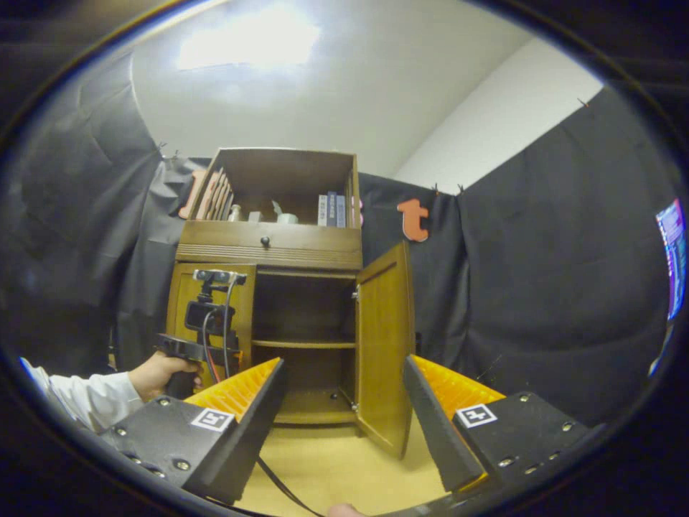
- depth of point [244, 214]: 990 mm
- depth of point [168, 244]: 768 mm
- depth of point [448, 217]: 1370 mm
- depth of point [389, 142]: 2565 mm
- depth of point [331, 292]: 922 mm
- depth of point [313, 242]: 663 mm
